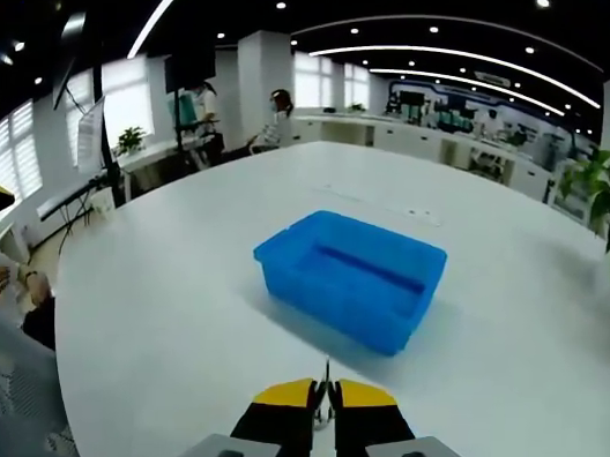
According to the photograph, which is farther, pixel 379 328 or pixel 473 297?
pixel 473 297

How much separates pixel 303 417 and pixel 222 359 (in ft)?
0.50

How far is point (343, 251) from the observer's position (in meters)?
0.30

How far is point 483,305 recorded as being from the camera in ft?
0.71

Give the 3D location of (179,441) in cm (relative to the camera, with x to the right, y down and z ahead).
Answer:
(-10.0, 15.2, 11.1)

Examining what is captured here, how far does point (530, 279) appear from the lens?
24.5 centimetres

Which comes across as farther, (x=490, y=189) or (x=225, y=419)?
(x=490, y=189)

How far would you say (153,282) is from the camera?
27.8cm

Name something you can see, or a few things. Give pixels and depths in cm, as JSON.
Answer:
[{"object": "container", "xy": [337, 305], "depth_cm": 19.3}]

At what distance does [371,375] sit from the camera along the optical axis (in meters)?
0.17

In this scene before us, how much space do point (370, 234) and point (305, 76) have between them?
5.95 m

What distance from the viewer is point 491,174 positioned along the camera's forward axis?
342.1 centimetres

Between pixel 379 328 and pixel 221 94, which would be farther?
pixel 221 94

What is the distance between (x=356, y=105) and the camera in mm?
5120

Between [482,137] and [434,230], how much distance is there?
4.93 meters

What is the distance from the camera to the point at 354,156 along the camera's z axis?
2.768 ft

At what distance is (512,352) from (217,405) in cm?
28.1

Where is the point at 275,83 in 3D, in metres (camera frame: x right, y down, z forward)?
(-0.546, -2.541, 3.705)
